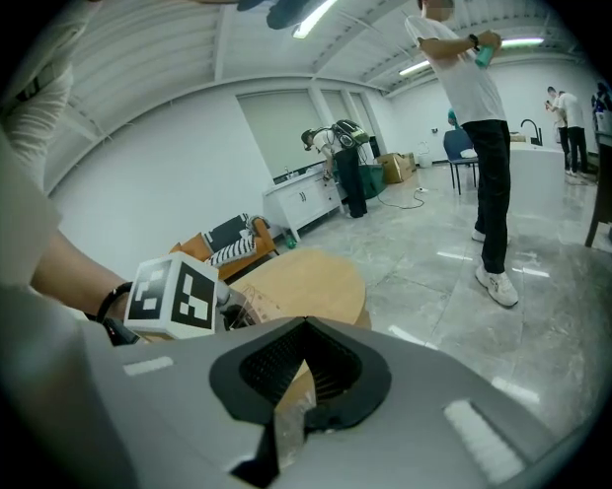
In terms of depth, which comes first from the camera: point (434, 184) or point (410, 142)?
Point (434, 184)
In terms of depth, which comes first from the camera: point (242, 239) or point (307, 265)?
Point (307, 265)
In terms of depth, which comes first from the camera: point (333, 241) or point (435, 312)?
Point (435, 312)
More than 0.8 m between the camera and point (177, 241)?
Yes
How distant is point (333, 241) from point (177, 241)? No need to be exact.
About 1.9 m
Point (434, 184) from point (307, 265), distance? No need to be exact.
About 2.6 m
